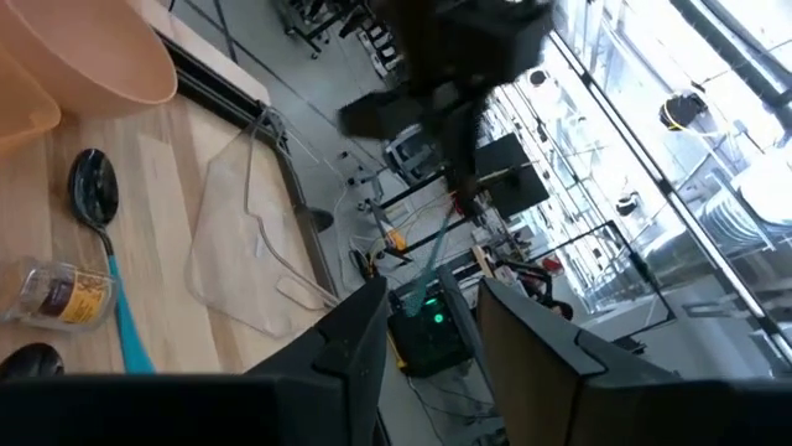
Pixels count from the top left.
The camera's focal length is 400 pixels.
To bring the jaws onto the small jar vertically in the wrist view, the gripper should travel 0.073 metres down.
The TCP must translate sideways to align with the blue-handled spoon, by 0.259 metres to the left.
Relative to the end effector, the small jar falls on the left.
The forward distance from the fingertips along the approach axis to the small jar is 0.121 metres.
